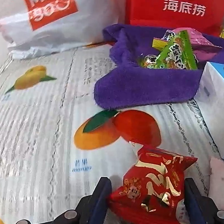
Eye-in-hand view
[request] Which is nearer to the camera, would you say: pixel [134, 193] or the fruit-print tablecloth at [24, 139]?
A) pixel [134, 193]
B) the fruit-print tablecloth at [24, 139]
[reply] A)
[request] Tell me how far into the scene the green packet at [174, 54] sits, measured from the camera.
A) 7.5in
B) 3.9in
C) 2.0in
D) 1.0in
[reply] A)
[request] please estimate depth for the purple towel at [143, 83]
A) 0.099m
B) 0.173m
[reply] B)
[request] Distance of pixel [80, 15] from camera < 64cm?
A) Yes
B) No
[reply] A)
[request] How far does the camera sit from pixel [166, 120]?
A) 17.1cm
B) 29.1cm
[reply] A)
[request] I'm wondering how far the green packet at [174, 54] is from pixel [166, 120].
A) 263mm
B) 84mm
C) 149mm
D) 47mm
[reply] B)
